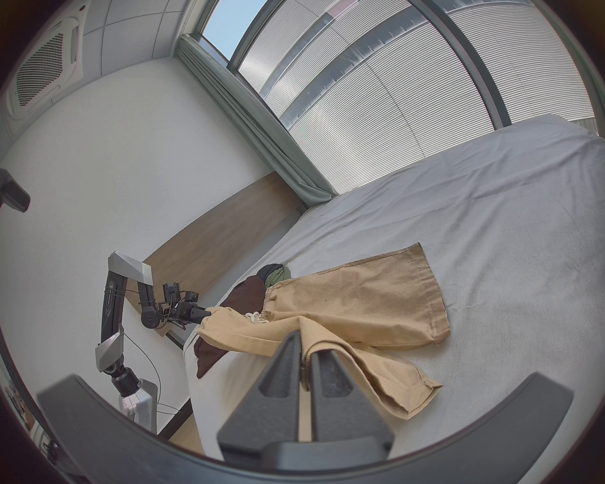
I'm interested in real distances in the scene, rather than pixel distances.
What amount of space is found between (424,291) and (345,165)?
1.185 metres

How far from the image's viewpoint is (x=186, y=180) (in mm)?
1003

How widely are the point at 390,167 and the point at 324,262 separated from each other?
94.6 cm

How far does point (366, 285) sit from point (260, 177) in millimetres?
1341

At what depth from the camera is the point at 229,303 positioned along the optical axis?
0.608 metres

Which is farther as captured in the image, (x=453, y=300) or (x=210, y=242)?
(x=210, y=242)

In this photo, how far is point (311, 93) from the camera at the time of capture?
99.2 cm

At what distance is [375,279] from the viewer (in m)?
0.322

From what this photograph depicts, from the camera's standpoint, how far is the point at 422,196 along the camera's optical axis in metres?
0.484

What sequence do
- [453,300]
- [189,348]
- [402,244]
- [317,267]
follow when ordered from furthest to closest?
[189,348] → [317,267] → [402,244] → [453,300]

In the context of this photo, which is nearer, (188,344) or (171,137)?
(188,344)

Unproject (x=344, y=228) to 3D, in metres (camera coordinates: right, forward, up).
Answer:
(0.177, 0.689, 0.059)

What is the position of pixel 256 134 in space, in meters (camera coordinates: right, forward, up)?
(-0.381, 1.220, 0.887)

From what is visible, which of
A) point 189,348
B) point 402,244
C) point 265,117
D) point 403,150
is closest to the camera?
point 402,244

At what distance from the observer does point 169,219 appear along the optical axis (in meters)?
0.902

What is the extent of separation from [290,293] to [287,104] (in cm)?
142.5

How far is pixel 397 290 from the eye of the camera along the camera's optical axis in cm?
26.6

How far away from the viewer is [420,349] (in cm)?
17.1

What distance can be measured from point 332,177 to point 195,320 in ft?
4.284

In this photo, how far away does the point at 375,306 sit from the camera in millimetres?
271

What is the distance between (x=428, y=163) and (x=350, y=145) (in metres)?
0.577

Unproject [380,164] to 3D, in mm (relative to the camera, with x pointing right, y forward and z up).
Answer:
(558, 1065, 556)

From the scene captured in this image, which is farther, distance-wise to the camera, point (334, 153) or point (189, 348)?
point (334, 153)
